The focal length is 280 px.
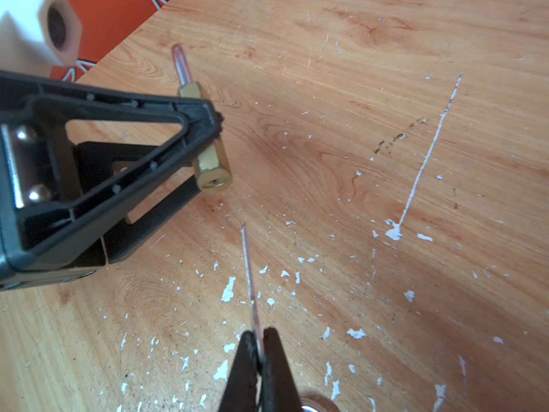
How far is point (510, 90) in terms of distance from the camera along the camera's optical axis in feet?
0.832

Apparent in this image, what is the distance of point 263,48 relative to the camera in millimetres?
372

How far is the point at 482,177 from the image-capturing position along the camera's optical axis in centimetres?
22.7

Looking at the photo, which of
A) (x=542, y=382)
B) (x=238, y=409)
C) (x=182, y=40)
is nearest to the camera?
(x=238, y=409)

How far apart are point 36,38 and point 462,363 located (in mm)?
290

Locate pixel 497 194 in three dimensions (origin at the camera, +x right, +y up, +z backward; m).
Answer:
(0.168, 0.009, -0.218)

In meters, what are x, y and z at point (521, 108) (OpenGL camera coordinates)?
(0.212, 0.079, -0.244)

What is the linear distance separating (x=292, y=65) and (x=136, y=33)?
353 mm

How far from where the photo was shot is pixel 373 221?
0.758ft

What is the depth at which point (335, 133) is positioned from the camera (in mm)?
279

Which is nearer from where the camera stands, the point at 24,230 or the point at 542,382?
the point at 24,230

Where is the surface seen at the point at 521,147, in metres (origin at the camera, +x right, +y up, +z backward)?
(0.197, 0.045, -0.229)

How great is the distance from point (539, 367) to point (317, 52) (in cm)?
33.2

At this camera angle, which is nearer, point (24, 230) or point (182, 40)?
point (24, 230)

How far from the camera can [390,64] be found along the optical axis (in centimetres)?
30.2

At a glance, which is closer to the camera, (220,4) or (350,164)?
(350,164)

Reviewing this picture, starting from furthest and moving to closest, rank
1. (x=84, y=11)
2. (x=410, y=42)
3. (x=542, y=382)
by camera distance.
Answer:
(x=84, y=11) → (x=410, y=42) → (x=542, y=382)

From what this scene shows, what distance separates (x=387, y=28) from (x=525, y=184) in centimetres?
22.3

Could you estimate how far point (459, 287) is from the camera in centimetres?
19.9

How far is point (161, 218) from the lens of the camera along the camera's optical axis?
0.499ft

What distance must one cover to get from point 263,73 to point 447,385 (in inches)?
13.15

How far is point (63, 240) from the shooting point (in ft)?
0.283

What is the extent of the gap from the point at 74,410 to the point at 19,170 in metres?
0.225
